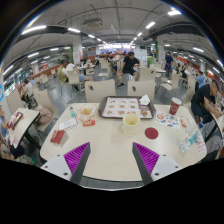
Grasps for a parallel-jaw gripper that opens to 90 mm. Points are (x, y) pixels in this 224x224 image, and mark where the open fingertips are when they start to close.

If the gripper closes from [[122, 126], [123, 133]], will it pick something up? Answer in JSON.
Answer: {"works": false, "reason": "finger_hits_object"}

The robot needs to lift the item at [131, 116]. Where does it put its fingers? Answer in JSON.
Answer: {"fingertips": [[121, 125], [138, 128]]}

